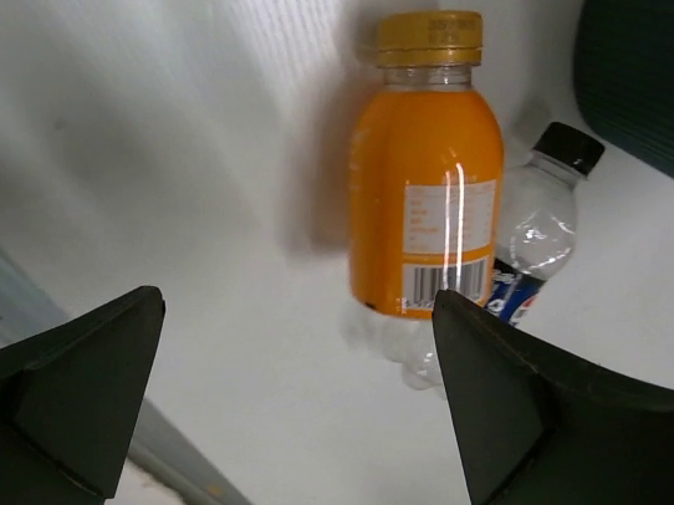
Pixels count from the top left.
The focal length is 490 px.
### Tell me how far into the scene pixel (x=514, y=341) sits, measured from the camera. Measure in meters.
roughly 0.102 meters

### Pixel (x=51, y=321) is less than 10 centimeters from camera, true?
no

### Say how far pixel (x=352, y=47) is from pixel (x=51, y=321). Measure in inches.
roughly 6.9 inches

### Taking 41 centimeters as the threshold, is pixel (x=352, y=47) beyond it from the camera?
no

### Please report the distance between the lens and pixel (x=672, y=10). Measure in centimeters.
roughly 20.1 centimeters

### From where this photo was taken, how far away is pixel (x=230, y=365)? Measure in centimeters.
roughly 26.8 centimeters

